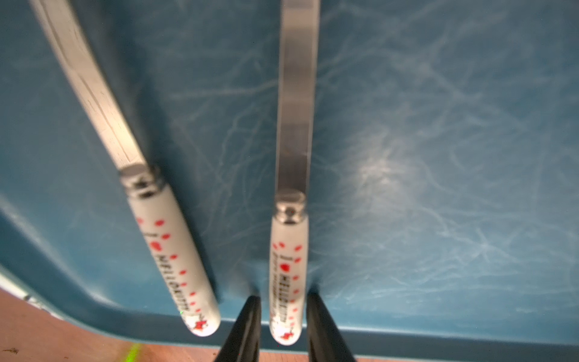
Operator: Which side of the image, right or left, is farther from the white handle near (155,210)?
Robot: right
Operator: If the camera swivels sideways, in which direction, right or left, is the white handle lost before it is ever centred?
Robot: right
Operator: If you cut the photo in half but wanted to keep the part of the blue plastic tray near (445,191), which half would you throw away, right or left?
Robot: left
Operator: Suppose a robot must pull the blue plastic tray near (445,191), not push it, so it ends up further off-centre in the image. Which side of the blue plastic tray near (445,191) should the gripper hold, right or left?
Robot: right
